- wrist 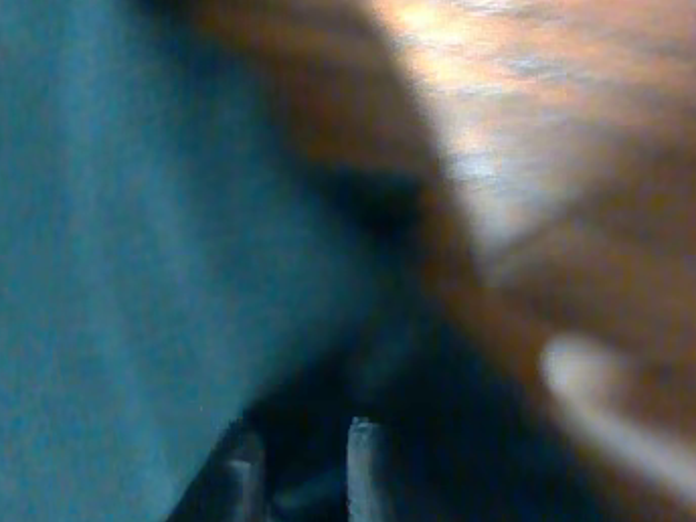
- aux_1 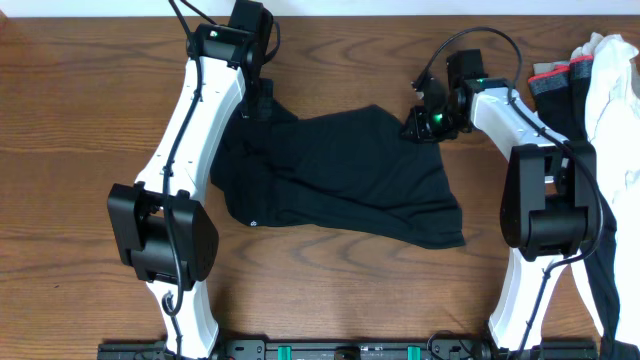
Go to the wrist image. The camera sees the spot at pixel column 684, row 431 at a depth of 3.7 inches.
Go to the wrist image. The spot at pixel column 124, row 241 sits 5.0 inches from the camera.
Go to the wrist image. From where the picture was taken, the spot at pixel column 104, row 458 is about 5.5 inches away.
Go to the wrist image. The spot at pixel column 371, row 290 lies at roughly 4.2 inches from the camera.
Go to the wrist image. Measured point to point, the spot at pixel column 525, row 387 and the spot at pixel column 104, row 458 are 3.5 inches apart.
